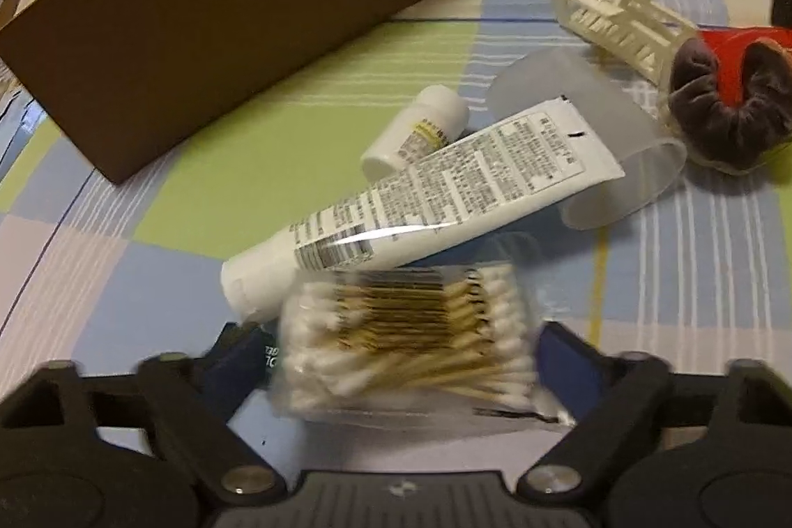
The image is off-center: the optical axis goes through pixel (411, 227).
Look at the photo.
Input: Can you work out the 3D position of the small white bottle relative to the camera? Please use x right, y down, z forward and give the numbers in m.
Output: (0.006, -0.030, 0.203)
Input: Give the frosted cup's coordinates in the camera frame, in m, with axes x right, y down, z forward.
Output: (0.068, -0.023, 0.168)
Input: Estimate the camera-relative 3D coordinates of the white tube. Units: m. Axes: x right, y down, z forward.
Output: (0.006, -0.004, 0.173)
